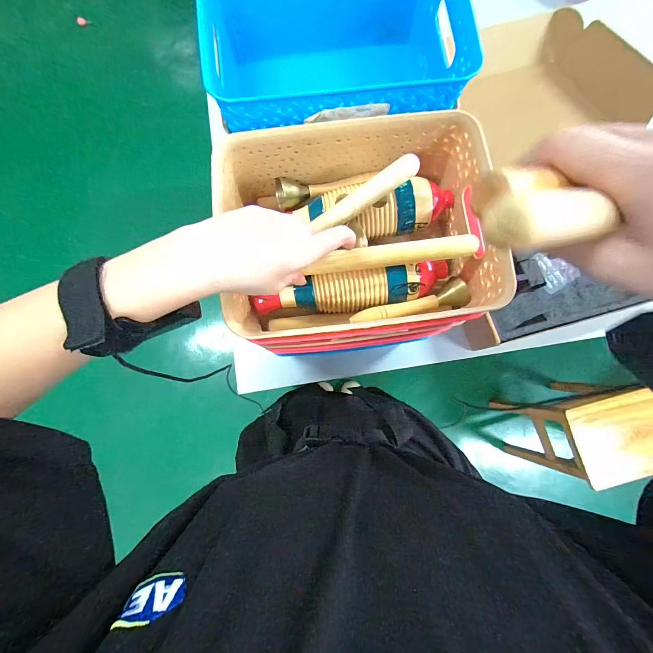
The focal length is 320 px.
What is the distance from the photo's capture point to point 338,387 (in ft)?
4.206

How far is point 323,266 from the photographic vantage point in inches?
11.42

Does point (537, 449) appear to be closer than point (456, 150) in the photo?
No

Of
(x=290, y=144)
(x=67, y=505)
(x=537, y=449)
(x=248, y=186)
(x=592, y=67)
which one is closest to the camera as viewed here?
(x=67, y=505)

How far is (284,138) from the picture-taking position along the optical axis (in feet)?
0.965

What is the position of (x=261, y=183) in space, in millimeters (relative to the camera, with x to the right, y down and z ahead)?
(-70, -155, 342)

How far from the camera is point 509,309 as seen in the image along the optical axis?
1.762 feet

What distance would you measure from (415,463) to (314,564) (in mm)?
125

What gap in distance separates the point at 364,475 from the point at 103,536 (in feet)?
0.691

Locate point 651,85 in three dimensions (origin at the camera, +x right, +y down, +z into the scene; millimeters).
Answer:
(496, -368, 482)

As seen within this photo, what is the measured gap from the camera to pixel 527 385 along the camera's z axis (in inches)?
47.88

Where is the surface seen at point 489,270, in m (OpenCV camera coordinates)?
(0.148, -0.051, 0.287)

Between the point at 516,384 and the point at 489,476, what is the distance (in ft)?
1.218

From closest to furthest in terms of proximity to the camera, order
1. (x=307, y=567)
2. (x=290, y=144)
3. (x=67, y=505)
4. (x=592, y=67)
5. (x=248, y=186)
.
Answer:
(x=67, y=505) → (x=307, y=567) → (x=290, y=144) → (x=248, y=186) → (x=592, y=67)

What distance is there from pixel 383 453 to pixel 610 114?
27.19 inches

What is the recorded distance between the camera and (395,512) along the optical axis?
0.293m

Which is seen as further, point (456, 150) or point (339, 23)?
point (339, 23)

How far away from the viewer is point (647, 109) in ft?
1.617

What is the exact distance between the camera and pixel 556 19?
22.65 inches

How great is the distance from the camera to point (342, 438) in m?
0.323

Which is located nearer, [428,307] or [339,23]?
[428,307]

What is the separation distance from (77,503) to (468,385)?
52.44 inches

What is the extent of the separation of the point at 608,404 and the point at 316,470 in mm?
927
